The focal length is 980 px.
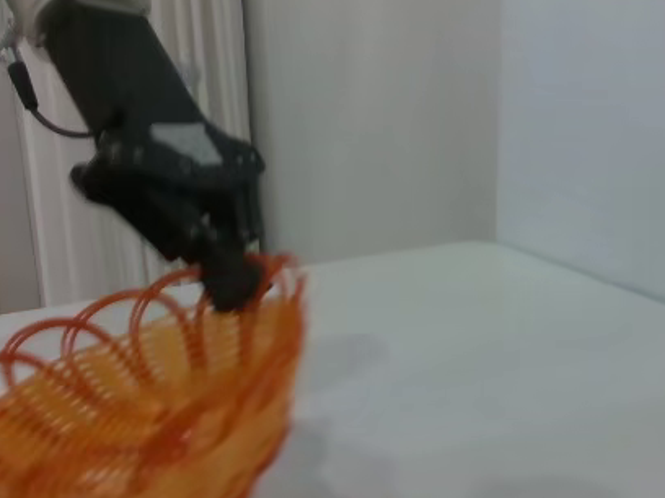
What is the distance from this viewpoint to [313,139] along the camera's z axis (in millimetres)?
1638

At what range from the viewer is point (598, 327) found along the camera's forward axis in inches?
24.68

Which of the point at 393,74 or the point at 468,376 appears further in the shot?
the point at 393,74

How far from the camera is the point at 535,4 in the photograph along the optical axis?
76.7 cm

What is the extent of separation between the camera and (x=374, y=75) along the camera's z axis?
1.397 meters

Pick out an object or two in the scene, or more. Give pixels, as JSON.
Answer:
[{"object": "basket", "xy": [118, 435]}]

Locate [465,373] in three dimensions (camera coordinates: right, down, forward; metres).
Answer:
(0.076, 0.071, 0.565)

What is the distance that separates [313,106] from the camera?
1.619m

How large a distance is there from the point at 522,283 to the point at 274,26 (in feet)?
3.664

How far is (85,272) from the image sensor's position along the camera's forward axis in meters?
1.637

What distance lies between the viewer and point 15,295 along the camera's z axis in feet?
5.689

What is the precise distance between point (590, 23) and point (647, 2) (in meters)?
0.060

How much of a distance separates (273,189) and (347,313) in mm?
1190

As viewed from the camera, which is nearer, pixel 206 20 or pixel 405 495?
pixel 405 495

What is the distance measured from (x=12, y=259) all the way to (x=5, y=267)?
0.041 meters

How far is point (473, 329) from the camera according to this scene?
636mm

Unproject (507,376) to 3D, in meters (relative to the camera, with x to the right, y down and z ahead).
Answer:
(0.098, 0.072, 0.556)

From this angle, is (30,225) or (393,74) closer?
(393,74)
